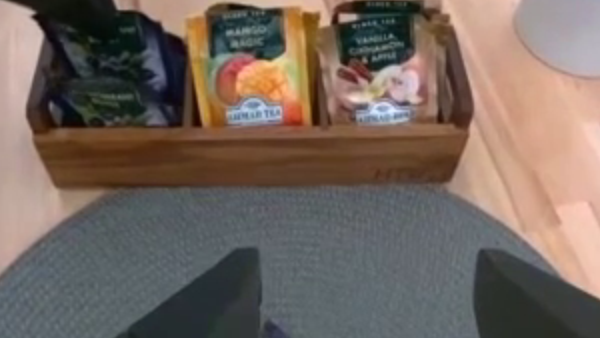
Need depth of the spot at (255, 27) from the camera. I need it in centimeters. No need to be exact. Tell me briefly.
Seen from the camera, the spot at (255, 27) lies at a depth of 37 cm.
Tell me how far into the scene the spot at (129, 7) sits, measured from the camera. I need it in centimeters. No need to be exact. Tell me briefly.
In camera coordinates, the spot at (129, 7) has a depth of 48 cm.
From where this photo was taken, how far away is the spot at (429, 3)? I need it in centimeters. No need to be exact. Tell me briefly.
The spot at (429, 3) appears at a camera distance of 37 cm.
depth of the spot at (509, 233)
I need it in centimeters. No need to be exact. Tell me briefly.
The distance between the lens and the spot at (509, 233) is 39 cm.
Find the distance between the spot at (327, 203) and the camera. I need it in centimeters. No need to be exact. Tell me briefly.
Seen from the camera, the spot at (327, 203) lies at a depth of 39 cm.
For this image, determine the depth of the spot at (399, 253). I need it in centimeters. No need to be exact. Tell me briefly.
The distance from the camera to the spot at (399, 253) is 38 cm.
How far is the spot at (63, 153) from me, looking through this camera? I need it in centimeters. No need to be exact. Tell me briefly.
The spot at (63, 153) appears at a camera distance of 37 cm.
